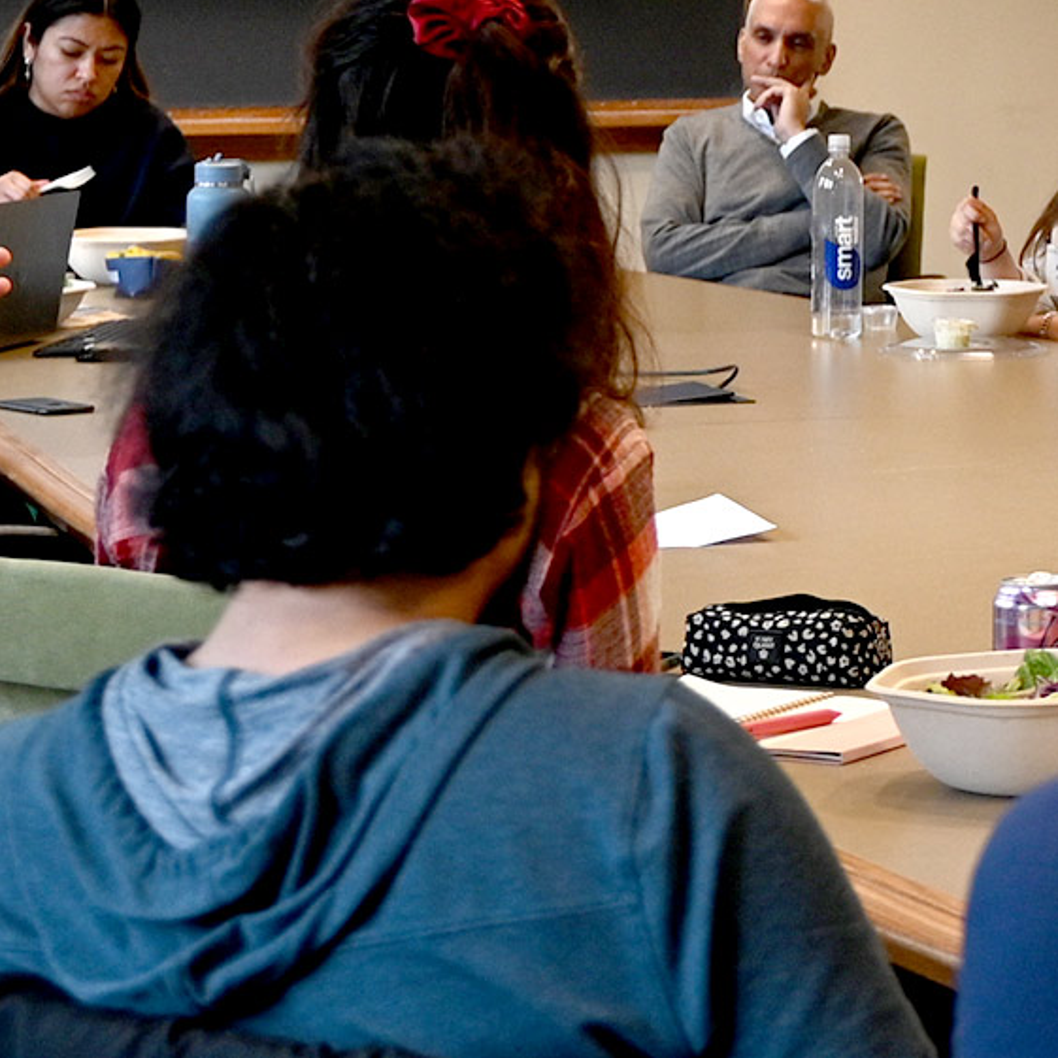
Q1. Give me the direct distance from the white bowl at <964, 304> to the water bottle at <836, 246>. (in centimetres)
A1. 19.7

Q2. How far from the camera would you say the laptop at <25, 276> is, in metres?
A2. 4.922

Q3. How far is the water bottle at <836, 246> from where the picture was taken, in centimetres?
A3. 486.1

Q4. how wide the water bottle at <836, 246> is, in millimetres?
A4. 72

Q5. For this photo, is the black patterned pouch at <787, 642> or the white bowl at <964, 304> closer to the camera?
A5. black patterned pouch

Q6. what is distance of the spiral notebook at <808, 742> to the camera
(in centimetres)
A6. 281.3

